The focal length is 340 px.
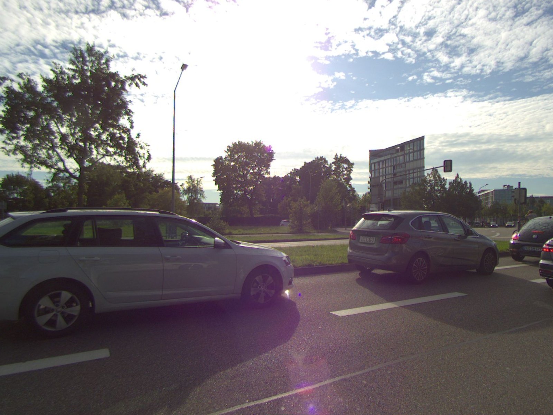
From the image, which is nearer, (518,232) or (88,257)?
(88,257)

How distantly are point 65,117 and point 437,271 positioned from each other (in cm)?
2028

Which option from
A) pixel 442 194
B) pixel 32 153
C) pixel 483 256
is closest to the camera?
pixel 483 256

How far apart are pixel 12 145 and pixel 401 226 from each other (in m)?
20.9

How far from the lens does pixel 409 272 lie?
23.5 feet

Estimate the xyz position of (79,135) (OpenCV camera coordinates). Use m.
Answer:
(-12.14, -4.29, 21.37)

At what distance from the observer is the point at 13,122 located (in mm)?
17770

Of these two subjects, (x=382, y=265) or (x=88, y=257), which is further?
(x=382, y=265)

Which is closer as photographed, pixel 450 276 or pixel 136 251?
pixel 136 251

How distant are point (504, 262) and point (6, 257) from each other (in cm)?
1180

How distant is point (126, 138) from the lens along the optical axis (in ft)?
63.2

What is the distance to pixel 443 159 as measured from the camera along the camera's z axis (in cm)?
2777

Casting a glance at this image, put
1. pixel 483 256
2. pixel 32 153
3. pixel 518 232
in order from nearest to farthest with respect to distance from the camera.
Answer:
pixel 483 256, pixel 518 232, pixel 32 153

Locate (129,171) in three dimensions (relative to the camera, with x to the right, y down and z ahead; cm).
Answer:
(-889, -208, 2095)

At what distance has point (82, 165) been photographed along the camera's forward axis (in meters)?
19.5

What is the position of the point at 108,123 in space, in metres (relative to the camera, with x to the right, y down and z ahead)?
(-9.85, -4.73, 20.24)

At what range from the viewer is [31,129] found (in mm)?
18248

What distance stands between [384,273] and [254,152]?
71609 millimetres

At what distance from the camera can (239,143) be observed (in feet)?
263

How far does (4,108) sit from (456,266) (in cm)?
2061

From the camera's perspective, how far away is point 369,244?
752 cm

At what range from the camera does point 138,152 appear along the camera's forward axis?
21248 millimetres

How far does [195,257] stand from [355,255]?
13.7 feet
